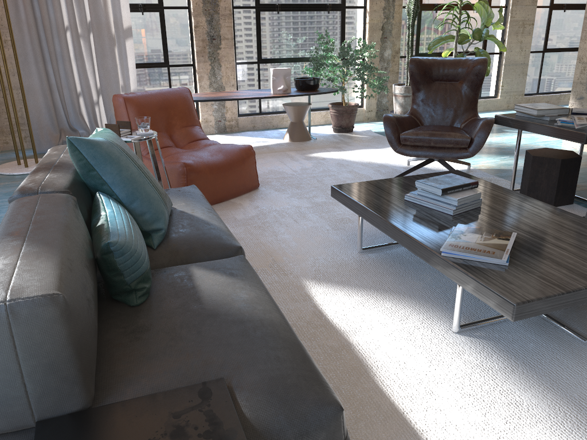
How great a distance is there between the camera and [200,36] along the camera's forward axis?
230 inches

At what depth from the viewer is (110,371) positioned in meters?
1.31

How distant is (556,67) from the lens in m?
7.86

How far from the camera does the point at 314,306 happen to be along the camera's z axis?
2293mm

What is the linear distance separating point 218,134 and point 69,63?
177cm

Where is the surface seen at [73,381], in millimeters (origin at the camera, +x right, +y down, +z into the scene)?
(-490, 360, 1130)

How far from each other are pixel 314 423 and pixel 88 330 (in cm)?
57

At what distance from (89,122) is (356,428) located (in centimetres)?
494

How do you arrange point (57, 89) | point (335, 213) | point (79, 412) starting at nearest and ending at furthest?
point (79, 412) < point (335, 213) < point (57, 89)

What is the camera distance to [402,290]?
7.94 ft

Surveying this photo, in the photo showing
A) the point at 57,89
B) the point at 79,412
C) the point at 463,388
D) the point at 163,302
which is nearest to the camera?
the point at 79,412

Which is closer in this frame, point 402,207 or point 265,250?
point 402,207

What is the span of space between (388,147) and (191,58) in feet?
8.40

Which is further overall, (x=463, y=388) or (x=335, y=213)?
(x=335, y=213)

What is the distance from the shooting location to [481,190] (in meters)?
2.87

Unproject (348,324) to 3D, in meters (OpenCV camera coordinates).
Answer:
(0.23, 0.44, 2.15)

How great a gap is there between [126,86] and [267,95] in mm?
1572

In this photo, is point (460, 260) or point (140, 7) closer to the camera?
point (460, 260)

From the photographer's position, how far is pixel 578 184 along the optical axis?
402 cm

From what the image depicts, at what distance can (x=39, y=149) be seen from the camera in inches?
211

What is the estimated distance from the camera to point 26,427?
1.13 metres

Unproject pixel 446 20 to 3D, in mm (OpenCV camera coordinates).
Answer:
(2097, -2724, 6951)

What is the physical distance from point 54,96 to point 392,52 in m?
4.18
